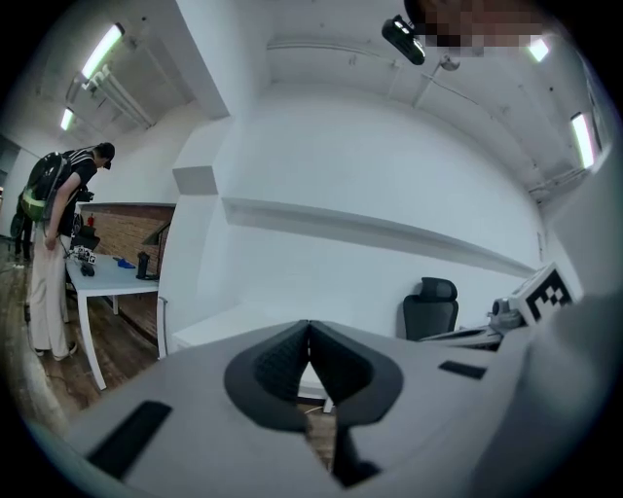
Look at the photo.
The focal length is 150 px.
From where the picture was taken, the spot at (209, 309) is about 914 mm away.
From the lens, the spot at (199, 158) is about 774 mm away.
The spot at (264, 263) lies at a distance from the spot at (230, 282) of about 303 mm.
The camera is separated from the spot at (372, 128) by 1028 mm.
